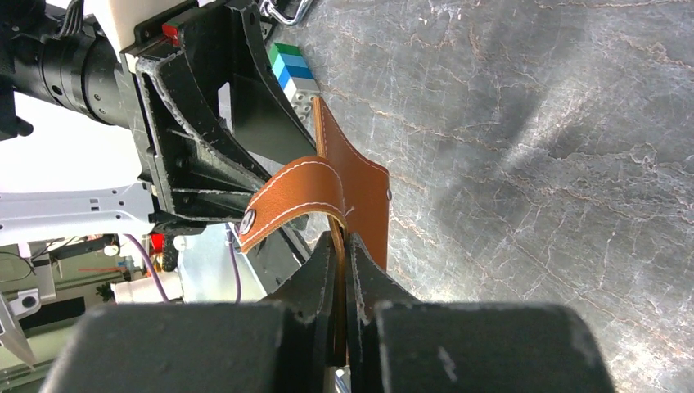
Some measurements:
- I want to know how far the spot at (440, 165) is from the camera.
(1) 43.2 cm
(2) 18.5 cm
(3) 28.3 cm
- 3
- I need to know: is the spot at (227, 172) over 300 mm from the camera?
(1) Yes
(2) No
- 2
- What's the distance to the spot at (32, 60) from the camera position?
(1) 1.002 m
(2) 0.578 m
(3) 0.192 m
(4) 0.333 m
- 3
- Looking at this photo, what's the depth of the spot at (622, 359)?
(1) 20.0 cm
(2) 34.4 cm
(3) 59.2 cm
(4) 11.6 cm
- 1
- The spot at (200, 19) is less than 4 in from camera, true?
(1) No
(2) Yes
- 1
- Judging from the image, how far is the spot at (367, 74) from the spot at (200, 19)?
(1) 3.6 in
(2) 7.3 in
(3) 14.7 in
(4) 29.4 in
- 2
